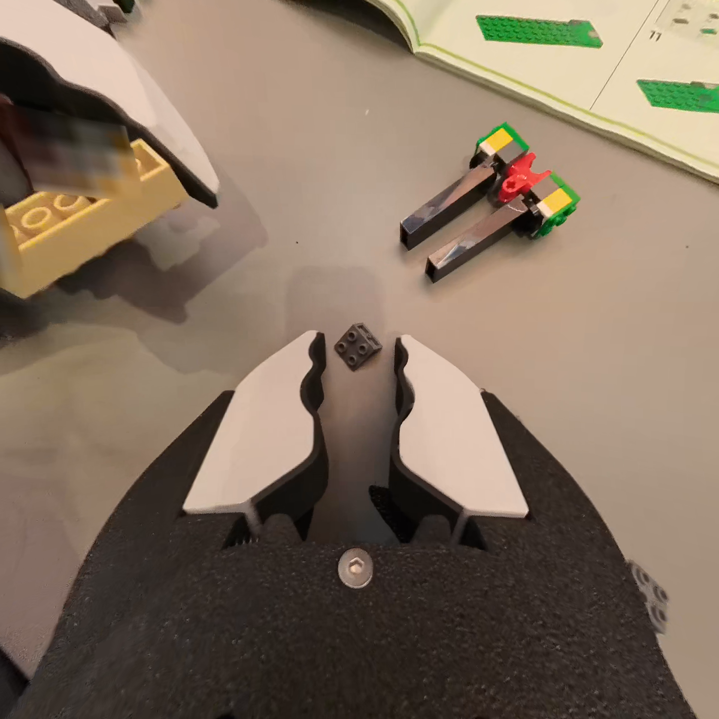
Could you estimate how far the spot at column 598, row 196 is from the camera? -> 6.0 inches
Between the spot at column 418, row 174 and the spot at column 355, row 497, which is at greater depth? -> the spot at column 418, row 174
Estimate how far from the lens the spot at column 682, row 382 is. -> 5.3 inches
How far into the scene is the spot at column 27, row 33, counting from the camera? -> 3.2 inches
Hey, which is nearer the camera, the spot at column 564, row 56 or the spot at column 714, row 460? -> the spot at column 714, row 460
What's the as-the-crow-flies distance from the spot at column 682, row 382 to the spot at column 564, row 56? -> 7.2 inches
